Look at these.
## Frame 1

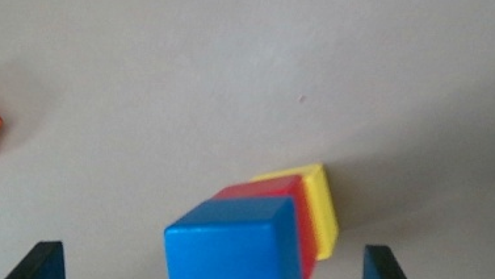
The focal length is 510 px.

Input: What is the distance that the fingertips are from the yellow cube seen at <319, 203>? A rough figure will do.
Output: 14 centimetres
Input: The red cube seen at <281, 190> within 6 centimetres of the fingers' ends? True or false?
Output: false
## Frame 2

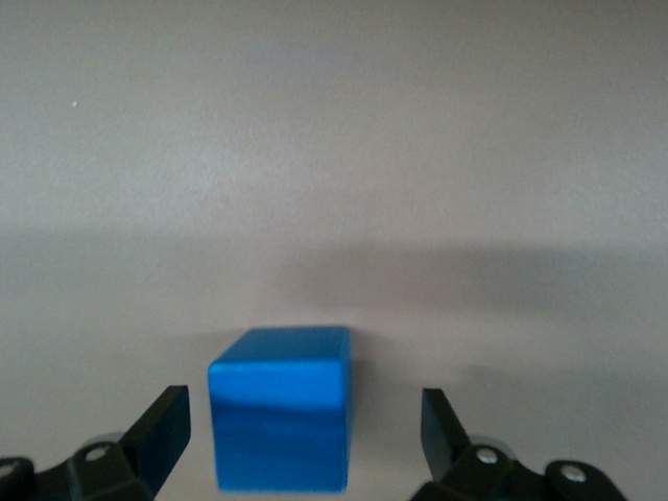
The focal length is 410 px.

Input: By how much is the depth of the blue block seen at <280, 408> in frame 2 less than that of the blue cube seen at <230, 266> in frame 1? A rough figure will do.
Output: 6 centimetres
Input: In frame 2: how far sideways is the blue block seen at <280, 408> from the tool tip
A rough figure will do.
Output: 1 centimetre left
